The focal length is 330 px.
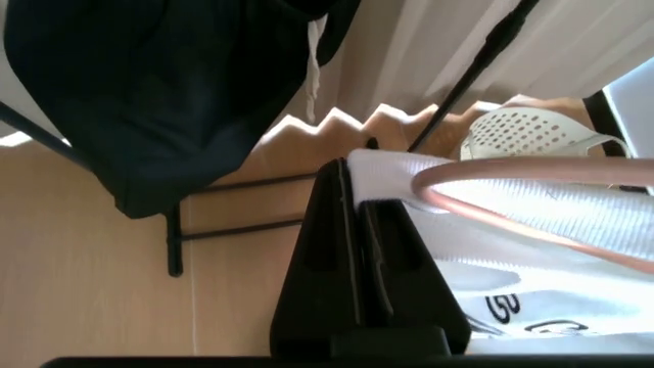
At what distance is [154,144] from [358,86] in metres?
0.785

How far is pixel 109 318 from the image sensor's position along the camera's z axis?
102.9cm

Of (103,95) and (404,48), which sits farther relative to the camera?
(404,48)

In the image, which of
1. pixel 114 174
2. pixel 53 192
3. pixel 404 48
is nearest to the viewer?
pixel 114 174

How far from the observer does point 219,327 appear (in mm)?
1044

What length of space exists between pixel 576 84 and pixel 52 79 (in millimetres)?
1419

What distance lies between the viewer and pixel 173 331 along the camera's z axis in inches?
40.46

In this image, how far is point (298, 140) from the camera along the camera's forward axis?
1.302m

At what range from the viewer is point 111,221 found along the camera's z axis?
1143 mm

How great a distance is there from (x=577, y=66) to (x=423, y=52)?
0.538m

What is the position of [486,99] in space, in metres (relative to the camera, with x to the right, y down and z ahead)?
(0.565, -0.292, 1.153)

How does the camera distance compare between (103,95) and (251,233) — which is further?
(251,233)

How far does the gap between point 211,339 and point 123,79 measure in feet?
3.216

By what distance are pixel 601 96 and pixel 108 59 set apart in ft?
5.054

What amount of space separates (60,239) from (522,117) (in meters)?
1.564

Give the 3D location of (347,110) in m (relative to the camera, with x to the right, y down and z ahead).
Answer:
(0.080, -0.250, 1.147)

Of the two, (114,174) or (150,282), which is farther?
(150,282)

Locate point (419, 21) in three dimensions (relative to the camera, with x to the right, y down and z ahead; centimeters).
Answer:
(22.5, -38.2, 78.5)

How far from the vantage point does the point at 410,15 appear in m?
0.762

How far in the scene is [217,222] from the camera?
1188 millimetres

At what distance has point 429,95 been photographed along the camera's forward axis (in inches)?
43.12

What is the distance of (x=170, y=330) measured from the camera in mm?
1029

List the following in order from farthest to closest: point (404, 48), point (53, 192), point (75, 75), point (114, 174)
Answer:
point (53, 192)
point (404, 48)
point (114, 174)
point (75, 75)
